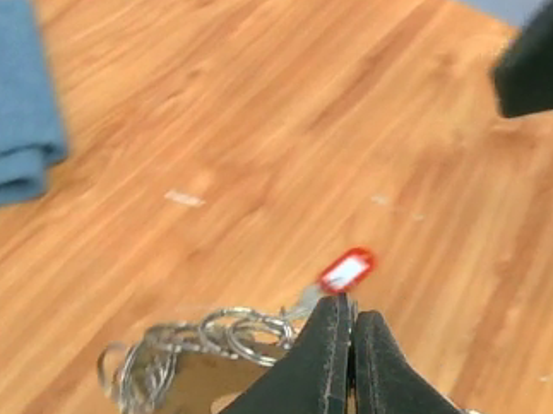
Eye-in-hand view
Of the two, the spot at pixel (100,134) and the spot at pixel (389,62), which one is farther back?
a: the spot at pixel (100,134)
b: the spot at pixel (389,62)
b
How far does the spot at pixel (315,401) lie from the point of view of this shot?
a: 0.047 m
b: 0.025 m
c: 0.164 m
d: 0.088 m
d
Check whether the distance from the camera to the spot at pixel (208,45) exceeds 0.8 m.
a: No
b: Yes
a
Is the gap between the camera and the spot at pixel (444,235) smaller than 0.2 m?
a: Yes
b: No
b
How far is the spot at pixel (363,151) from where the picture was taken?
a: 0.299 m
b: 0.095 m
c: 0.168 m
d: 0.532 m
d
